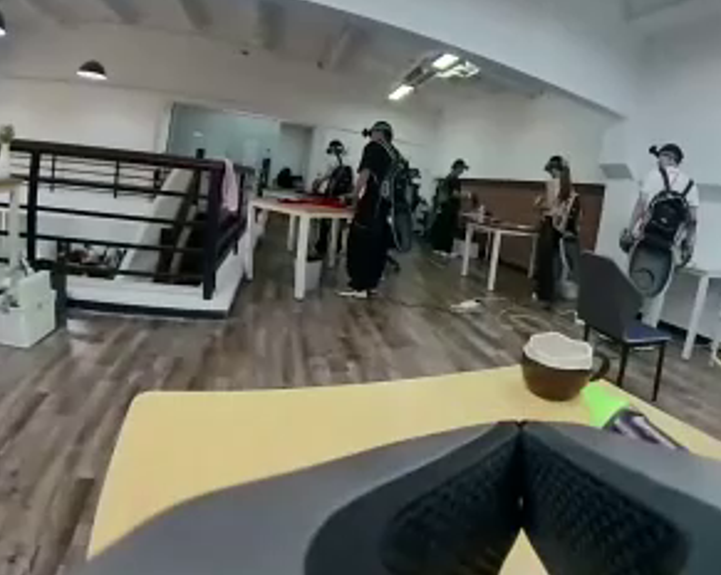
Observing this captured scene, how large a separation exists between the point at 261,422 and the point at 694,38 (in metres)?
4.612

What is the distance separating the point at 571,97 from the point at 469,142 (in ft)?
9.899

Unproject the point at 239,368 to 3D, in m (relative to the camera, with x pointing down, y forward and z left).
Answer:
(0.425, 2.139, 0.656)

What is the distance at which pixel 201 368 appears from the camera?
210.1 centimetres

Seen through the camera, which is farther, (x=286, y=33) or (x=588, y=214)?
(x=286, y=33)

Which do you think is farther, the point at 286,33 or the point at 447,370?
the point at 286,33

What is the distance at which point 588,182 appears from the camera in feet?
13.598

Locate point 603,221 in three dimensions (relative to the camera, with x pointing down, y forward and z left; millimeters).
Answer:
(-757, 3705, -2792)

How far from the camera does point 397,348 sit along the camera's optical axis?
2.546 metres

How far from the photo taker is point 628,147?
3.214 metres

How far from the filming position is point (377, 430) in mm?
394

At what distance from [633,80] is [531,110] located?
2399 millimetres

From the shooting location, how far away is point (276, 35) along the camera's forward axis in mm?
5415

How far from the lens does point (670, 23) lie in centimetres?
242.0

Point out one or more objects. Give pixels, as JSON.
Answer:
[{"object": "black railing", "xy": [110, 197]}]

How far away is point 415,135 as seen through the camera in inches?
236.54

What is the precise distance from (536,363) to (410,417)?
0.585ft

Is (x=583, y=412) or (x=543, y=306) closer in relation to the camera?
(x=583, y=412)
